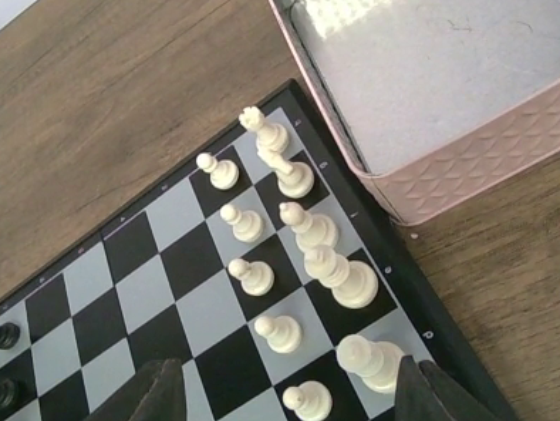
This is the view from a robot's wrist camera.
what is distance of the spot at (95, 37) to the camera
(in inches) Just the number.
17.3

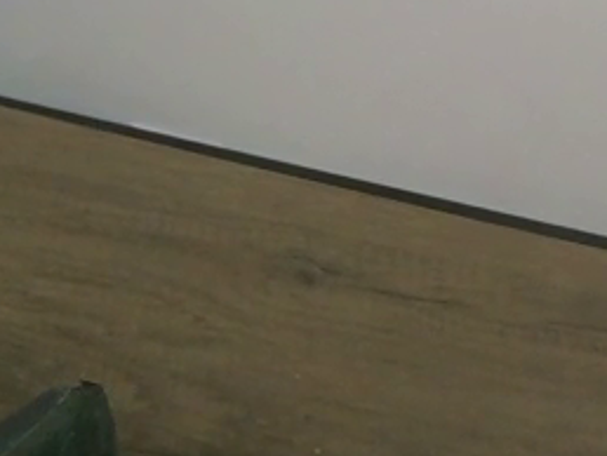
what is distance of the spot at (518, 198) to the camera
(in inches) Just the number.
26.5

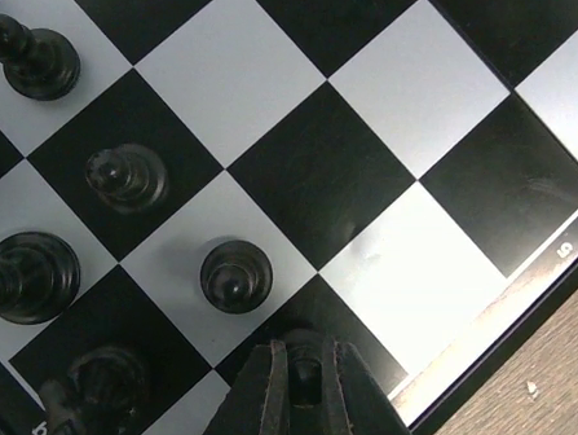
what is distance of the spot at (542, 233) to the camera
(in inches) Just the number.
4.7

